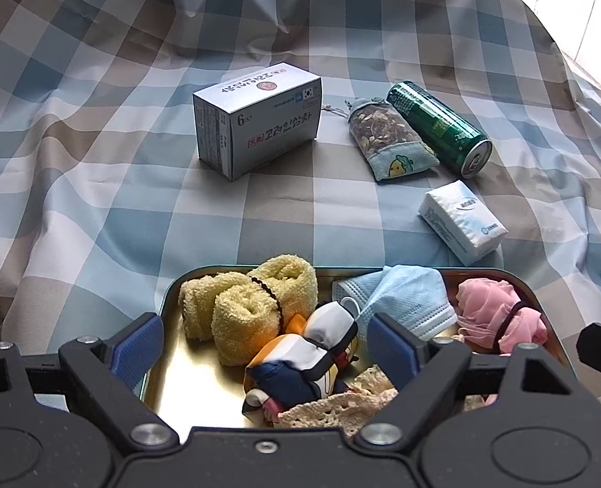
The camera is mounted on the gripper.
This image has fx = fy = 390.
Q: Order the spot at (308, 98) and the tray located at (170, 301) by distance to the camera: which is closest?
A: tray located at (170, 301)
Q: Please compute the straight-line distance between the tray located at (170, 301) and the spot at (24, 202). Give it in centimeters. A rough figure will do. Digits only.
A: 21
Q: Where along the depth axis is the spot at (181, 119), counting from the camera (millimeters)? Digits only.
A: 442
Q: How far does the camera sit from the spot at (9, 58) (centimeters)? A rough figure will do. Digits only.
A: 40
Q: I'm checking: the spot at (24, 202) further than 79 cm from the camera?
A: no
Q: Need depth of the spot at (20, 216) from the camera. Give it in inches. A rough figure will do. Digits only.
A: 12
